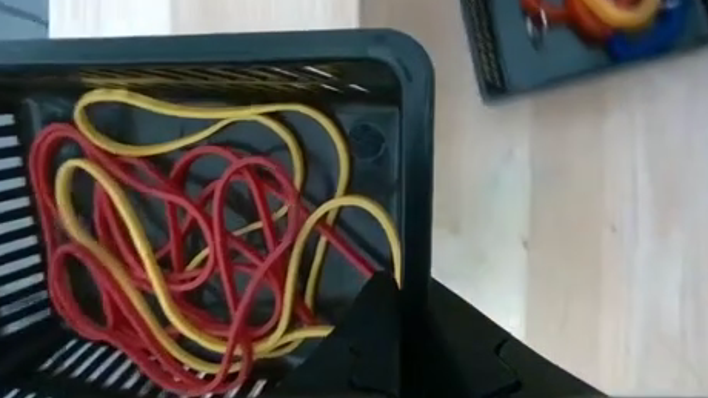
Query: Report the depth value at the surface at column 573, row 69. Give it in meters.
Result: The camera is 0.34 meters from the surface at column 573, row 69.
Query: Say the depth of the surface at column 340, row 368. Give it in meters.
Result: The depth is 0.06 meters.
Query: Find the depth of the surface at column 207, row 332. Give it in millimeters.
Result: About 159 millimeters.
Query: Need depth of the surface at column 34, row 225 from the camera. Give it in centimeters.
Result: Somewhere near 18 centimeters.
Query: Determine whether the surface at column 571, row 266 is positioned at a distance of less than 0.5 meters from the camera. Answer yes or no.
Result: Yes
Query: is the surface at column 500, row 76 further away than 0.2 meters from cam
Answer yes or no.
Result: Yes
